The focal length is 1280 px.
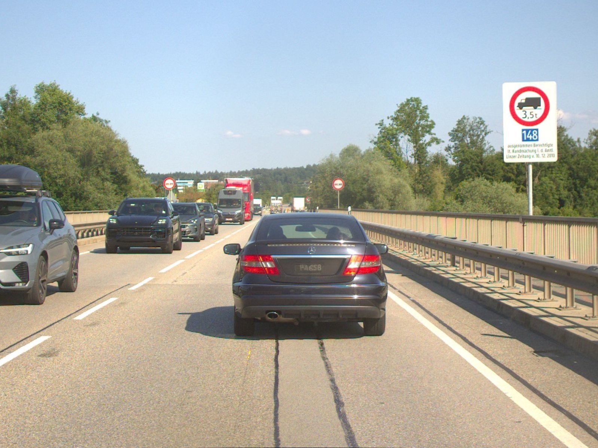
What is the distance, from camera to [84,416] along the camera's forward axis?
9.21m

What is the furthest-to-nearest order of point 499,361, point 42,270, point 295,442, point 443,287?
point 443,287 → point 42,270 → point 499,361 → point 295,442

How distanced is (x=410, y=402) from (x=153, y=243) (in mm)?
28615

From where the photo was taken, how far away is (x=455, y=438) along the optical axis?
27.7ft

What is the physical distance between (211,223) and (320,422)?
4282 centimetres

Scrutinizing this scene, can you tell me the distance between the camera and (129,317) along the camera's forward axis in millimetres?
17197

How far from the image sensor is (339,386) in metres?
10.9

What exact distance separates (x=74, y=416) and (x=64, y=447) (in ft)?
3.84

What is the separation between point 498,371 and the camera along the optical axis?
461 inches

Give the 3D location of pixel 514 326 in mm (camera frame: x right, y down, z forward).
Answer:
(2696, 1274, 16085)

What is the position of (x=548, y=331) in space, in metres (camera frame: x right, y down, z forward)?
(2.83, 1.21, 14.52)

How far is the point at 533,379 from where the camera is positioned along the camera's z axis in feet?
36.7

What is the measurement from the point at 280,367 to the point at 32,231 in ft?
27.5

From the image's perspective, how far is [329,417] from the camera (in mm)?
9240

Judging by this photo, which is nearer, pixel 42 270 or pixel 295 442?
pixel 295 442

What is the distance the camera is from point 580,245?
20.6m

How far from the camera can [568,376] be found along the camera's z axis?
11405 millimetres

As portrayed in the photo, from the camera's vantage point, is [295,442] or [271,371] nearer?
[295,442]

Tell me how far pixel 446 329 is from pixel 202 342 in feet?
10.6

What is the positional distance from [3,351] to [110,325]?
2.94 metres

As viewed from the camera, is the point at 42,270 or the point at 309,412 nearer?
the point at 309,412

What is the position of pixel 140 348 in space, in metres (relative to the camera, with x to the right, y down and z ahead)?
(-1.68, 1.31, 13.59)

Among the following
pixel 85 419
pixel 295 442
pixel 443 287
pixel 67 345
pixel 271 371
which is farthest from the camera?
pixel 443 287
